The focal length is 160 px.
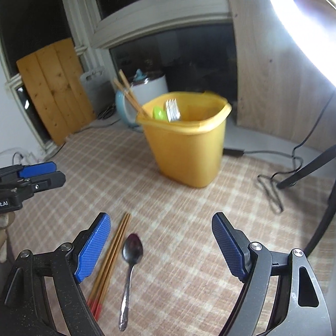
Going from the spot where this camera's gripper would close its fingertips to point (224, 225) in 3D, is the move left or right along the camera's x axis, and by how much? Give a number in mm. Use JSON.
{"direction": "right", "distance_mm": 40}

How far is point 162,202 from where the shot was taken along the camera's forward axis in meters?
0.286

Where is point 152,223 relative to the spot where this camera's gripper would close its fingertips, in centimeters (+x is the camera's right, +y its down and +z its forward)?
(-2.2, 5.4, 12.8)

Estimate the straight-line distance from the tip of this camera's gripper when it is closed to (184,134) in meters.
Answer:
0.112

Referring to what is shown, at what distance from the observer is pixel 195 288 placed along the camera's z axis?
168mm

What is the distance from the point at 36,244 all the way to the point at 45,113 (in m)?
0.502

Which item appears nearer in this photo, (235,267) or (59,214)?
(235,267)

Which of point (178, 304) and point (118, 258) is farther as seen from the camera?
point (118, 258)

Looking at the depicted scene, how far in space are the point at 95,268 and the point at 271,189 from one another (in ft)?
1.124

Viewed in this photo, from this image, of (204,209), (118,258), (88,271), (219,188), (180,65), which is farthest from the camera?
(180,65)

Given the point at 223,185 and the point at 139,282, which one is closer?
the point at 139,282

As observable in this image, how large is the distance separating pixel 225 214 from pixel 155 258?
0.432 feet

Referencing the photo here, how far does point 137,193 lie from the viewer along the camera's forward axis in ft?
1.018

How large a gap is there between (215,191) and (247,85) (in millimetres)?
290

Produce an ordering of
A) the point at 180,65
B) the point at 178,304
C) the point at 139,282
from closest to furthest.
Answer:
the point at 178,304
the point at 139,282
the point at 180,65

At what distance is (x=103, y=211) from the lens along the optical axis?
0.292 metres

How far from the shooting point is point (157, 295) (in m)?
0.167

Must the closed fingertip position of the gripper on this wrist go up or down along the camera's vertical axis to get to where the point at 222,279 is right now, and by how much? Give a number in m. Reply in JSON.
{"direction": "down", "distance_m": 0.112}

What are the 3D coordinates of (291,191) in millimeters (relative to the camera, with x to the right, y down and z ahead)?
(242, 43, 239)

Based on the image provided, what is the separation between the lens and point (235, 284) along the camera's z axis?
158mm

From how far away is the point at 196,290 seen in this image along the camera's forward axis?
0.543 ft

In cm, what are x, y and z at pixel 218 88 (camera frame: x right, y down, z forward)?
(18.1, -28.7, 49.9)

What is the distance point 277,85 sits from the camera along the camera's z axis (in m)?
0.287

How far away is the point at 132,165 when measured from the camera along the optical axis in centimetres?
37.7

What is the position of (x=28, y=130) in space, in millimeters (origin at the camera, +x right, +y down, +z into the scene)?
(-554, -155, 438)

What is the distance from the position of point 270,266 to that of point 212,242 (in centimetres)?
17.6

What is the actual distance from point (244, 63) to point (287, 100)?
14.1cm
